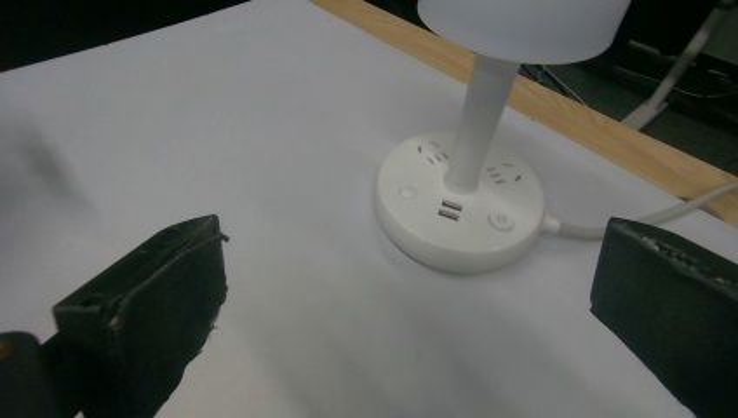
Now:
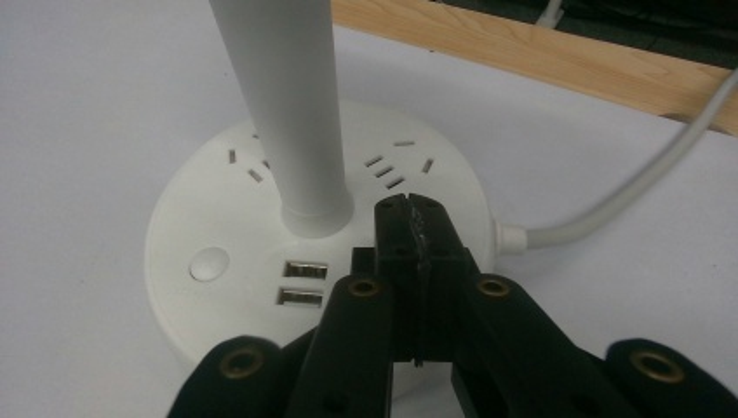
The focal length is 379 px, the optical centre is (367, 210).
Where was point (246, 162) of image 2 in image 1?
[426, 153]
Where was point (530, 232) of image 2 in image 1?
[562, 224]
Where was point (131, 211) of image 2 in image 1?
[350, 164]
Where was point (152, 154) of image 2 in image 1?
[361, 138]
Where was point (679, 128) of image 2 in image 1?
[679, 203]
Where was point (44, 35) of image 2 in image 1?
[299, 56]
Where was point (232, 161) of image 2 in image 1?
[419, 151]
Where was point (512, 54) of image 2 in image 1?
[587, 134]
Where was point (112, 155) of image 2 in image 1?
[339, 133]
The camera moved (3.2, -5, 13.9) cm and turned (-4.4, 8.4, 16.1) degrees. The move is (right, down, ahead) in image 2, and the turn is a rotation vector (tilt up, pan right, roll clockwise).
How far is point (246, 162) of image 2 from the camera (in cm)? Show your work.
Match in image 1: (426, 153)
Lens distortion: small
With the camera's turn undone = (426, 153) rotated by (4.4, -8.4, -16.1) degrees = (349, 117)
Parallax in x = 349 - 246 = 103 px
Pixels from centre = 349 - 367 = -18 px
Depth = (focal length · move right - pixels from centre · move ahead) / parallax = (379 · 3.2 - (-18) · 13.9) / 103 = (1212.8 - (-250.2)) / 103 = 1463 / 103 = 14.2 cm
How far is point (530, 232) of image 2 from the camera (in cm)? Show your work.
Match in image 1: (562, 224)
Lens distortion: small
With the camera's turn undone = (562, 224) rotated by (4.4, -8.4, -16.1) degrees = (490, 151)
Parallax in y = 151 - 232 = -81 px
Pixels from centre = 151 - 210 = -59 px
Depth = (focal length · move down - pixels from centre · move ahead) / parallax = (379 · (-5) - (-59) · 13.9) / (-81) = (-1895 - (-820.1)) / (-81) = -1074.9 / (-81) = 13.3 cm
